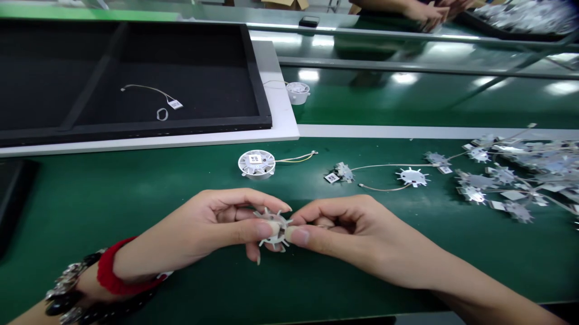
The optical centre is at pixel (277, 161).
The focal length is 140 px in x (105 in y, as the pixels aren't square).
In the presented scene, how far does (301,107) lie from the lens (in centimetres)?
170.4

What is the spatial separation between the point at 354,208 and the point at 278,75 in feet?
1.175

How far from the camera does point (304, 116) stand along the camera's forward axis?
1.596 m

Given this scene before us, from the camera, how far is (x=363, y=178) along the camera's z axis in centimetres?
22.6

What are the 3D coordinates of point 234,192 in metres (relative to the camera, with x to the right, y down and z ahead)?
(-0.038, 0.037, 0.125)

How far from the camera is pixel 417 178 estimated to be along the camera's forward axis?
21.7cm

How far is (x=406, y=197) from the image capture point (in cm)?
21.4

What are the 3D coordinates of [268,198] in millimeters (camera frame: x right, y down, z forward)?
(-9, 42, 120)

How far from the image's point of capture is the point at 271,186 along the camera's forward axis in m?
0.210

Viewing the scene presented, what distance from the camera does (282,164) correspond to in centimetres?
22.7

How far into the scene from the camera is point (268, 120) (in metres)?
0.222

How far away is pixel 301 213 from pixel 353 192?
13.4cm

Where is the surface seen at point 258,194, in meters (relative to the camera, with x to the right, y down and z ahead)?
(-0.017, 0.039, 0.123)

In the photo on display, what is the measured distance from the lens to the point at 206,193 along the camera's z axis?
0.408 feet
